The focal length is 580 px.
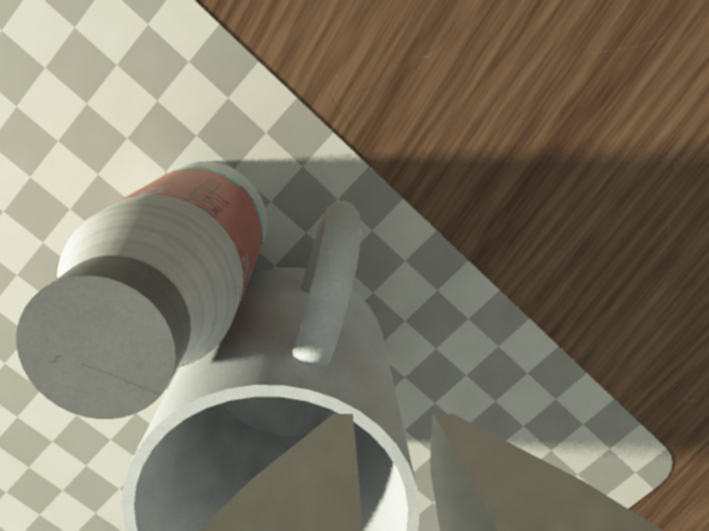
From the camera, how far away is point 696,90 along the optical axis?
0.670 feet

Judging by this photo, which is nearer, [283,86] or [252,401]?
[283,86]

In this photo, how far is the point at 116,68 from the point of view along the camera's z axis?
19.2cm

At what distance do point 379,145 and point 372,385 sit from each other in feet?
0.296

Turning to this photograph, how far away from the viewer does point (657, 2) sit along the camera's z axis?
0.640ft

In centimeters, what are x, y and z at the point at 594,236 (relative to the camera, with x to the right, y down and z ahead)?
(8.9, -1.1, 21.9)

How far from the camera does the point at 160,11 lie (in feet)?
0.614

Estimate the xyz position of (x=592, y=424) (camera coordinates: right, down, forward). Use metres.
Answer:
(0.098, 0.065, 0.242)

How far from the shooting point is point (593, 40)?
0.198 metres

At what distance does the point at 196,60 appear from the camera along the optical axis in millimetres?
192

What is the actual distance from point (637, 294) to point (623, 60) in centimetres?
8.7

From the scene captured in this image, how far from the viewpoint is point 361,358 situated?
164mm

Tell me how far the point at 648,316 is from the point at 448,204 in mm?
92

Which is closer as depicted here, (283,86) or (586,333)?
(283,86)

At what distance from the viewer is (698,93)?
8.06 inches

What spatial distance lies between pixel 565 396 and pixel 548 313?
0.123 ft
